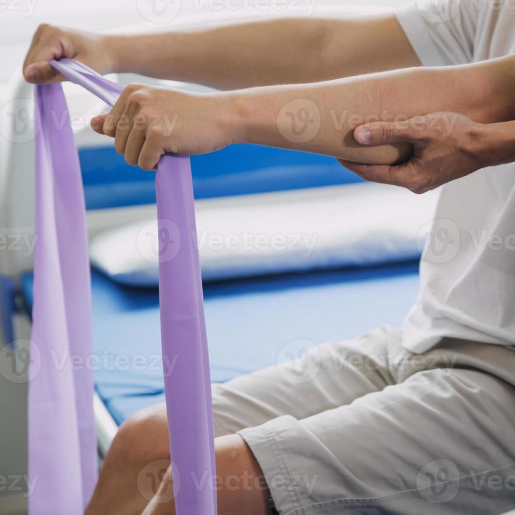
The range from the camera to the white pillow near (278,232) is 5 ft.
